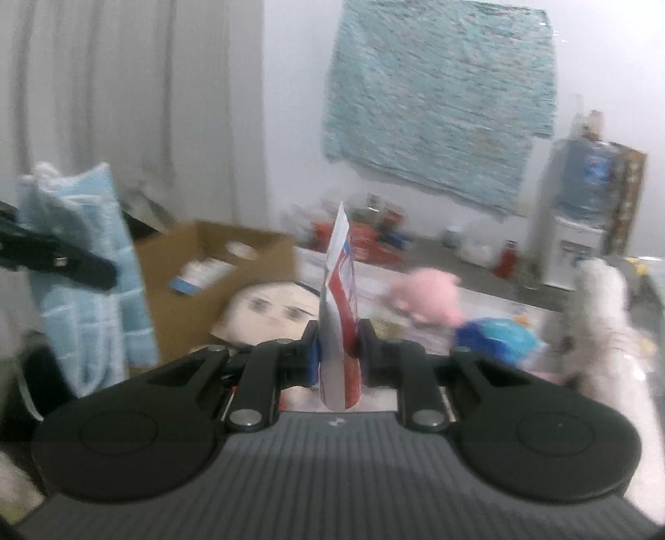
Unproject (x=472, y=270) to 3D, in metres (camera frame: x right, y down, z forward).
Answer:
(0.719, 0.038, 1.523)

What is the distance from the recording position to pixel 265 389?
0.073 meters

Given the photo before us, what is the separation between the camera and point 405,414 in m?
0.063

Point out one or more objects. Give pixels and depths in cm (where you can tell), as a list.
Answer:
- pink plush toy (428, 301): 46.6 cm
- crumpled blue bag (499, 339): 36.6 cm
- open brown cardboard box (232, 266)

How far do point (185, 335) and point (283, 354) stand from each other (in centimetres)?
30.0

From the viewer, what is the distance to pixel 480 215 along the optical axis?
1.652m

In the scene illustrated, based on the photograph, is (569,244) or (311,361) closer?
(311,361)

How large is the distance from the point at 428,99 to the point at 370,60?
41.3 cm

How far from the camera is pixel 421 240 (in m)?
1.833

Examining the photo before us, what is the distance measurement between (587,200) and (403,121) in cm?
110.2

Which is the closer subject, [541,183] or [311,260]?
[311,260]

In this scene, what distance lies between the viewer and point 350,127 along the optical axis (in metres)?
1.741

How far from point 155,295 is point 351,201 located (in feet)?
5.057

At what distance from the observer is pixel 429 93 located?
1475 millimetres

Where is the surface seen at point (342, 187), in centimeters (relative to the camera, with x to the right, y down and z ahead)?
(4.2, -48.0, 195.4)

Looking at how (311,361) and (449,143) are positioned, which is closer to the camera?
(311,361)

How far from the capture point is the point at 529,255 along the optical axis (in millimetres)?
1397

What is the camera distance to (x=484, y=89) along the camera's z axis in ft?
4.391
